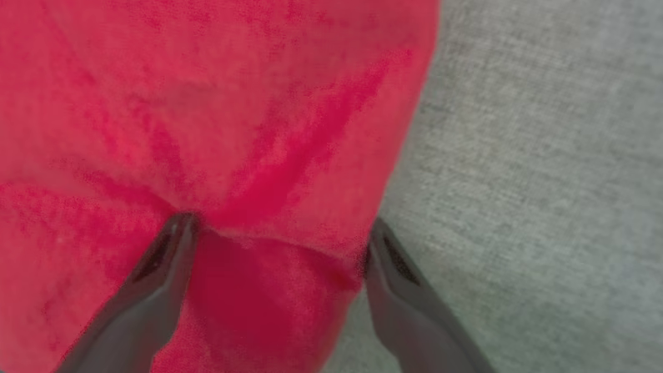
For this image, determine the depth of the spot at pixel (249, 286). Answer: Approximately 108 millimeters.
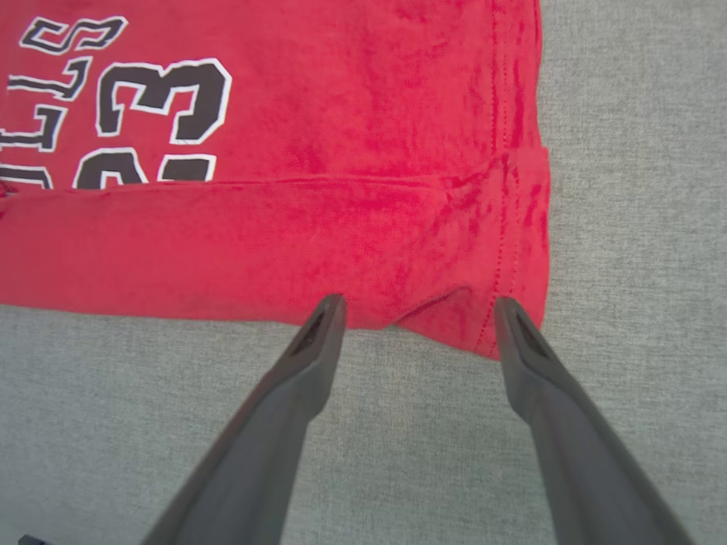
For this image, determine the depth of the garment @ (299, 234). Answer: Approximately 161 millimeters.
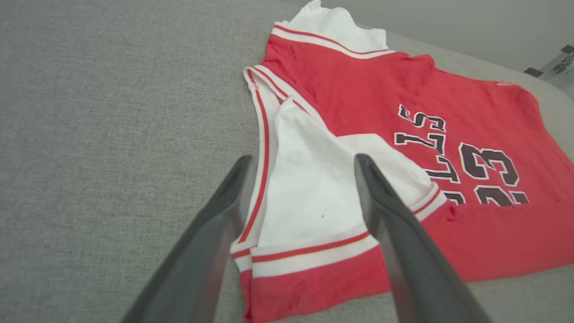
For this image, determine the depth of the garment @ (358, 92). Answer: Approximately 254 millimeters.
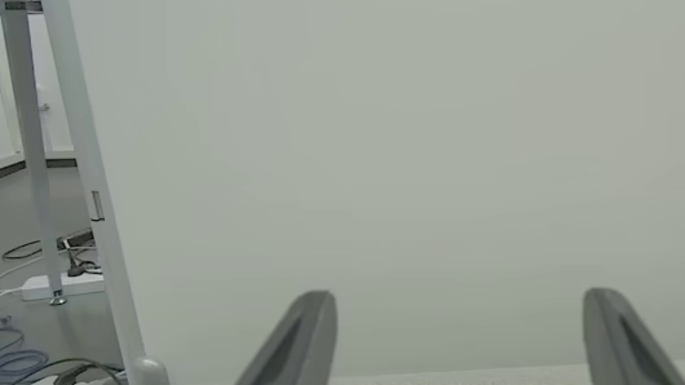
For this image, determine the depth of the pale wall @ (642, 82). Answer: Approximately 617 millimeters.
